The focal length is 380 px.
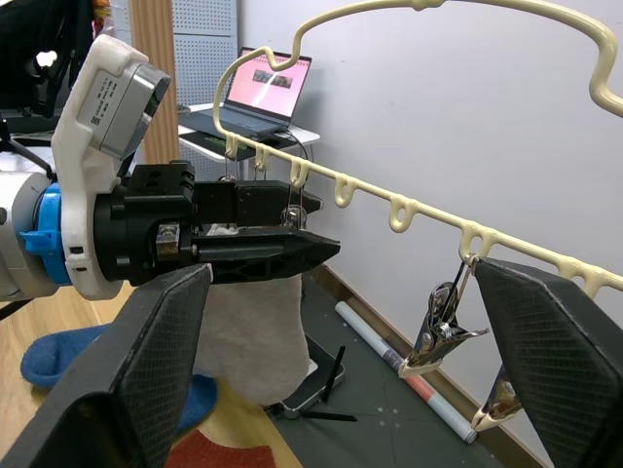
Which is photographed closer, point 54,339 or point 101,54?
point 101,54

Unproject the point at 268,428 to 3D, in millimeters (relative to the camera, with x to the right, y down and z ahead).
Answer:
(-40, 180, 345)

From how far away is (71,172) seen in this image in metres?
0.160

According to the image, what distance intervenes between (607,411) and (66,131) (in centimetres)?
18.9

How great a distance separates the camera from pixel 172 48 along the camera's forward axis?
18.40 inches

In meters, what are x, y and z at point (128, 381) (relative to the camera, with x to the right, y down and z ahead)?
(-0.029, 0.024, 0.060)

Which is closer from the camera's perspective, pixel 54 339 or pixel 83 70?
pixel 83 70

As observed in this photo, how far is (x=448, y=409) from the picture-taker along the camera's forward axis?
1.020m

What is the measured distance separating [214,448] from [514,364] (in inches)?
12.20

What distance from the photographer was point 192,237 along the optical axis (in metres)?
0.176

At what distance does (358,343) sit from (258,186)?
1061 millimetres

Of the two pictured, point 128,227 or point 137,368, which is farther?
point 128,227

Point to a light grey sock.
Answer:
(255, 336)

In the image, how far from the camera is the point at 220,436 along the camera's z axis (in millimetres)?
334

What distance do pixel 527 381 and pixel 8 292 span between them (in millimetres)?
208

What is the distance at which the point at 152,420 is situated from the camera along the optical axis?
0.067 metres

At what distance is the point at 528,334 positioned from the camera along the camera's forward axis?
0.265 ft

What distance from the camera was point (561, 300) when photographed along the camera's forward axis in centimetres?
7.2
